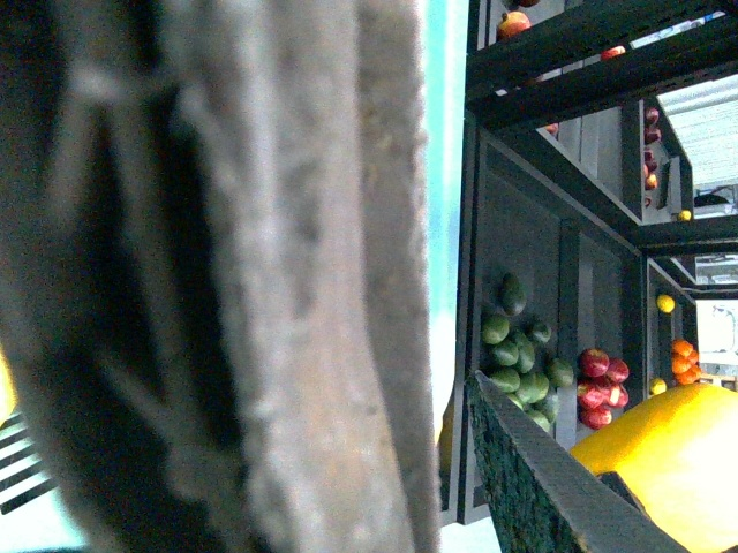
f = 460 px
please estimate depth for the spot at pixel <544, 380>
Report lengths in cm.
107.5 cm, roughly.
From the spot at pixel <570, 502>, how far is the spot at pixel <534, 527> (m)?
0.010 m or so.
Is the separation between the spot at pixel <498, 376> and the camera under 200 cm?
yes
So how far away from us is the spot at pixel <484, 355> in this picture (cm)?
The spot at pixel <484, 355> sits about 94.8 cm away.
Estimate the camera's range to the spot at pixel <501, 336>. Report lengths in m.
Roughly 0.958 m from the viewpoint.
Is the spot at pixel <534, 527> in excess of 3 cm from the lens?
yes
